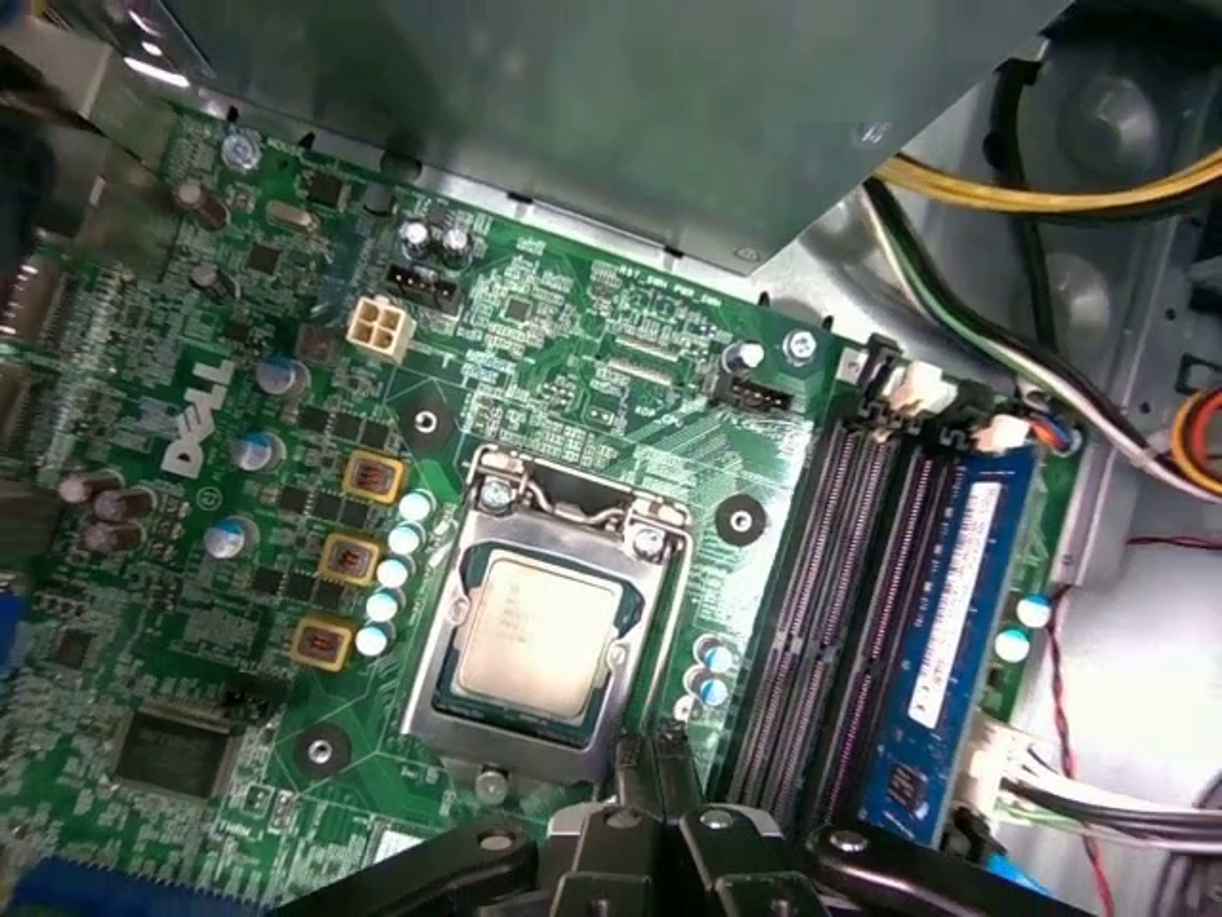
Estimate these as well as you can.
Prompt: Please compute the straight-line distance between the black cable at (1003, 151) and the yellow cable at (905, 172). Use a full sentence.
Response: The estimated distance from the yellow cable at (905, 172) to the black cable at (1003, 151) is 6.0 centimetres.

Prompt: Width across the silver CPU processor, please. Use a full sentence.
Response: The estimated width of the silver CPU processor is 5.3 centimetres.

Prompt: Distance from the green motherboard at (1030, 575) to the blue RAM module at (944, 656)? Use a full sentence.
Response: The distance separating the blue RAM module at (944, 656) and the green motherboard at (1030, 575) is roughly 4.5 centimetres.

